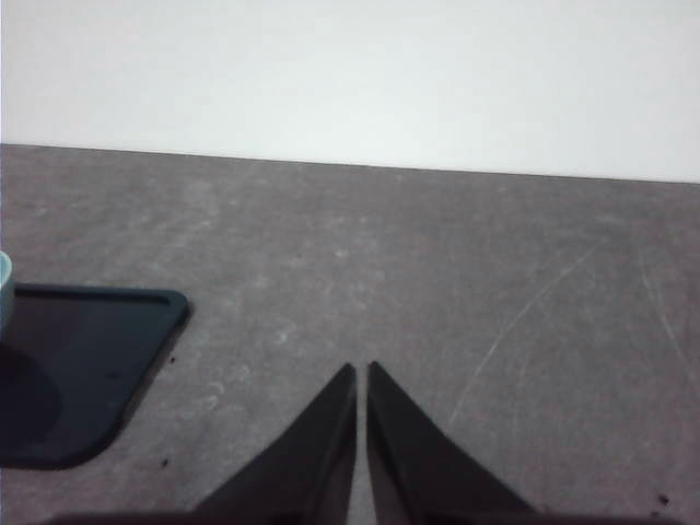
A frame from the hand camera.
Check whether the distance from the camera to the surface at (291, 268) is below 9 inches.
no
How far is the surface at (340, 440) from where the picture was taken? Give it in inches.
3.6 inches
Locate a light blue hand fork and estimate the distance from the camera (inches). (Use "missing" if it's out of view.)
missing
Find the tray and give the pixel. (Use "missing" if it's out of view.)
(78, 361)
